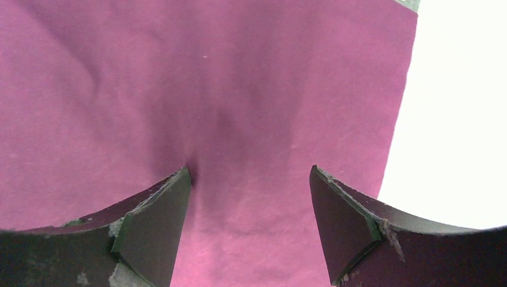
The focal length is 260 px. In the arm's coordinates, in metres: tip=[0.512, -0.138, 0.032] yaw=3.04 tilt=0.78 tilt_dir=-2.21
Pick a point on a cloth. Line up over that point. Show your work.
Cloth: pixel (245, 89)
Going straight down, the gripper lands at: (234, 163)
Offset right in the picture ≈ 0.007 m
Offset up in the picture ≈ 0.047 m
Picture right, in the arm's axes = (cos(yaw), sin(yaw)) = (cos(3.04), sin(3.04)) = (-0.995, 0.101)
Picture up, in the arm's axes = (-sin(yaw), cos(yaw)) = (-0.101, -0.995)
Move = offset right · picture right + offset up · picture up = 0.007 · (-0.995, 0.101) + 0.047 · (-0.101, -0.995) = (-0.012, -0.046) m
New position = tip + move = (0.512, -0.138) + (-0.012, -0.046) = (0.500, -0.184) m
Length of the move = √((-0.012)² + (-0.046)²) = 0.048 m
Lined up to begin with (within 0.02 m)? 0.048 ≥ 0.02, so no
